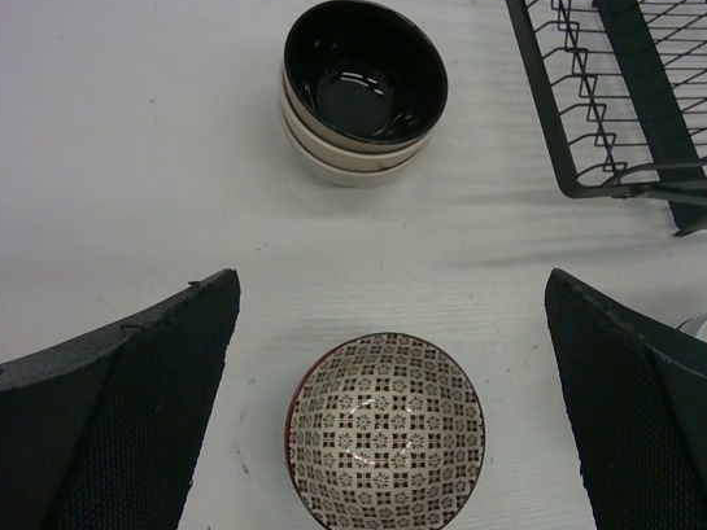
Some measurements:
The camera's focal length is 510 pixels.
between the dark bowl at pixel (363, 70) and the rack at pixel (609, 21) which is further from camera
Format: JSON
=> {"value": "rack"}
